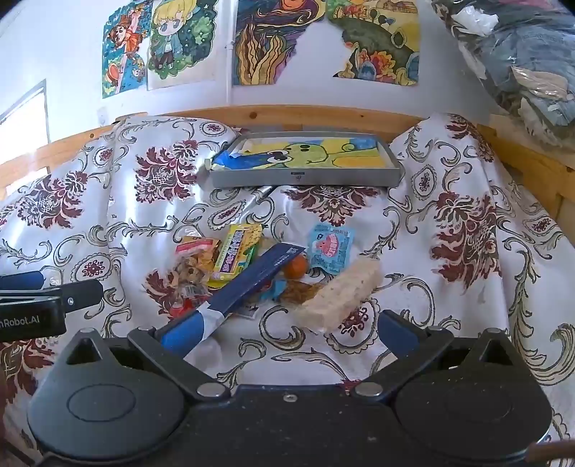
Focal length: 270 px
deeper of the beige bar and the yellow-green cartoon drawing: The yellow-green cartoon drawing.
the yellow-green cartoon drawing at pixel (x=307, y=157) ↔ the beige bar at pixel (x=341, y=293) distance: 0.406 metres.
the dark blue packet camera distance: 0.300 metres.
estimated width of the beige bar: 0.040 metres.
